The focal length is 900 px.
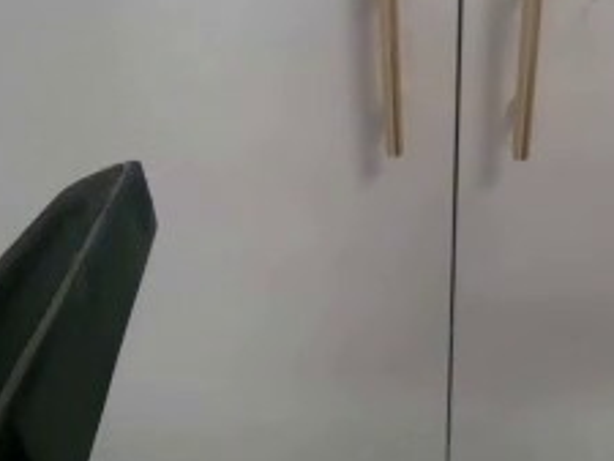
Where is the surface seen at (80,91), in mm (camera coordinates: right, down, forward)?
(-148, -91, 599)

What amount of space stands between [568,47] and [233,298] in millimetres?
342

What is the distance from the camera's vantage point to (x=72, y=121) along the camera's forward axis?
0.618 metres

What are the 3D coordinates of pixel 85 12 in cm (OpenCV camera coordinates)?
(-13.4, -13.2, 55.4)

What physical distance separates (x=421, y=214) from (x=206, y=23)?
202 mm

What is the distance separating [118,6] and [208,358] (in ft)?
1.128

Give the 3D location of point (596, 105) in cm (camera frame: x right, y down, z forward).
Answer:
(18.1, -7.9, 54.3)

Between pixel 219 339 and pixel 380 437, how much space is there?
19.5cm

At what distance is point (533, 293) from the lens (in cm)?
67.4

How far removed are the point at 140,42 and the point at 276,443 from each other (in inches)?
17.82

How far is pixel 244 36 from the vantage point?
548mm

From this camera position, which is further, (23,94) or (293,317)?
(293,317)

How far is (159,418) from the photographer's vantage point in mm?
862

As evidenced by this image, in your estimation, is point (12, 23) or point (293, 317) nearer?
point (12, 23)

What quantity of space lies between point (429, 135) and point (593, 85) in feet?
0.363

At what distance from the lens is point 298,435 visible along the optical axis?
0.860 metres

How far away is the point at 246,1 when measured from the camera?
0.530 meters

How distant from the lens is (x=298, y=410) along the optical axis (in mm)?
830

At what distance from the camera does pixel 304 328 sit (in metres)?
0.743

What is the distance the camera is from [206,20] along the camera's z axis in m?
0.544
